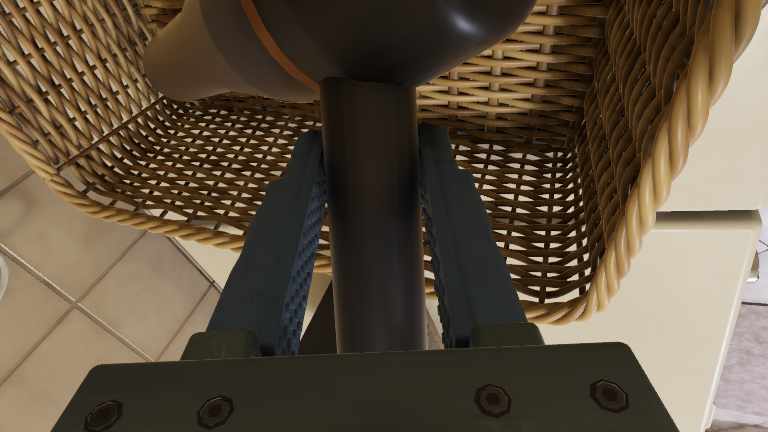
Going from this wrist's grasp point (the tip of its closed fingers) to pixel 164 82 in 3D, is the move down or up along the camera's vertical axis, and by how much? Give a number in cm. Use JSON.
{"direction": "up", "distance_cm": 6.0}

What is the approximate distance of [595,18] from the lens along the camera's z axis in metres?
0.223

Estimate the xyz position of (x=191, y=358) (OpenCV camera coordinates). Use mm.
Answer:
(-33, 25, 74)

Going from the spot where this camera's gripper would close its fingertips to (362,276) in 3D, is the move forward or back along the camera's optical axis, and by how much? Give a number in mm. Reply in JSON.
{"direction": "back", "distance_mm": 29}

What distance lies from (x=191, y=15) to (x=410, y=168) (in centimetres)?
11.8

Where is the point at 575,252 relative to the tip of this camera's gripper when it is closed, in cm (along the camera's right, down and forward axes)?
(10.3, 4.5, 5.4)

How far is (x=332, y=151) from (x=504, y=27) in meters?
0.062

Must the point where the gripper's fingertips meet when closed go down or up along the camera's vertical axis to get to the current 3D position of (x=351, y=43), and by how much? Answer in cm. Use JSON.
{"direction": "up", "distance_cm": 2.0}

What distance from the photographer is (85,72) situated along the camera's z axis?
29.3 centimetres

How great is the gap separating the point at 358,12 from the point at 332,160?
47 millimetres

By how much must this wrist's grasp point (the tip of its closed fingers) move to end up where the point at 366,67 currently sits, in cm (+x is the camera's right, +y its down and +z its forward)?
(-0.1, -1.6, -4.3)

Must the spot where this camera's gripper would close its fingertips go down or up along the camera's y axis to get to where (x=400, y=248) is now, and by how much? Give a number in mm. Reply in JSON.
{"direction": "down", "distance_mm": 37}

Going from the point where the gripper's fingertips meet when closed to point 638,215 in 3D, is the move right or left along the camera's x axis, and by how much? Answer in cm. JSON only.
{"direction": "right", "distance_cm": 9.5}

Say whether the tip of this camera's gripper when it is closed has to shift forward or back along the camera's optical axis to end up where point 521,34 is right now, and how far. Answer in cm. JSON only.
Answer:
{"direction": "forward", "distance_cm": 7.3}

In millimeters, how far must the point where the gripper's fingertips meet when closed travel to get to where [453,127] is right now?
143

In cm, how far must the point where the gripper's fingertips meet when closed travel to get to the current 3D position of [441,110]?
13.8

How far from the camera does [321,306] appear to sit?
0.486 metres

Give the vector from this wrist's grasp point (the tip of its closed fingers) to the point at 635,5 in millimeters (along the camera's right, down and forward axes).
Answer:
(109, -61, 11)

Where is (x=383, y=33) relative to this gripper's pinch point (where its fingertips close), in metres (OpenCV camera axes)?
(0.004, -0.020, -0.057)

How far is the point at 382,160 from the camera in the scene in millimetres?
133
